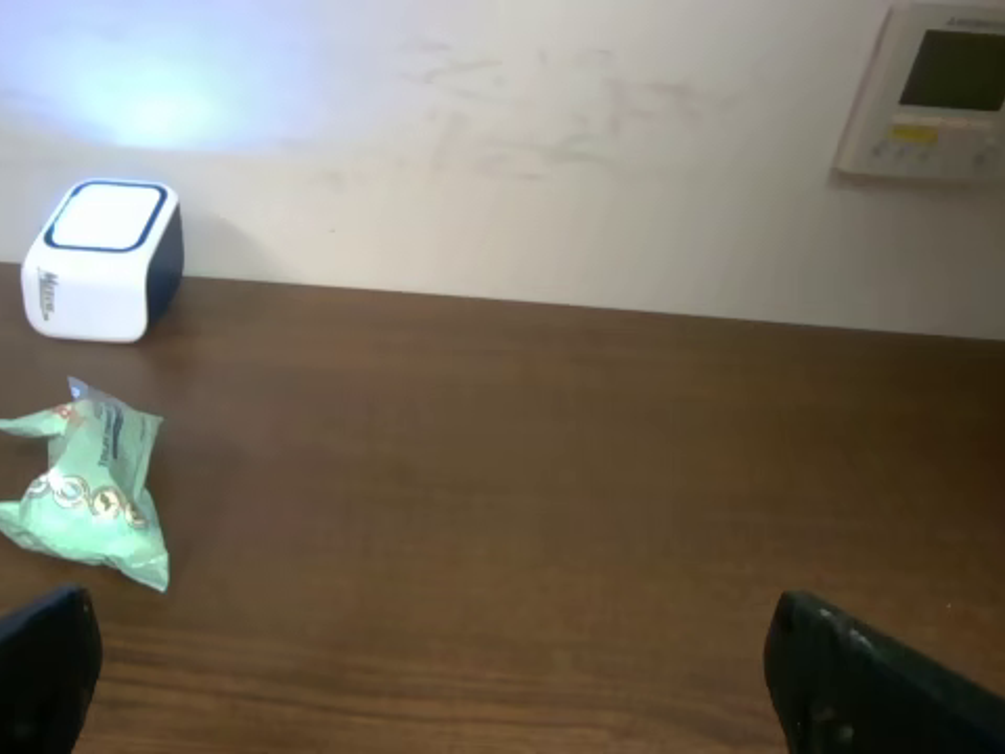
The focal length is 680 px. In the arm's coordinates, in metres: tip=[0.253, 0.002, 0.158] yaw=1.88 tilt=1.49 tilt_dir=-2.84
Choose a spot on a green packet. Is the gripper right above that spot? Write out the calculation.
Green packet: pixel (84, 512)
Spot straight below the gripper: below the image
Gap right in the image ≈ -0.145 m
Gap up in the image ≈ 0.165 m
Image right, in the arm's axes = (cos(yaw), sin(yaw)) = (cos(1.88), sin(1.88)) = (-0.304, 0.953)
Image up, in the arm's axes = (-sin(yaw), cos(yaw)) = (-0.953, -0.304)
Move = gap right · image right + gap up · image up = -0.145 · (-0.304, 0.953) + 0.165 · (-0.953, -0.304) = (-0.113, -0.188) m
New position = tip + move = (0.253, 0.002) + (-0.113, -0.188) = (0.140, -0.186) m
Length of the move = √((-0.113)² + (-0.188)²) = 0.219 m
Lined up (within 0.02 m)? 0.219 ≥ 0.02, so no
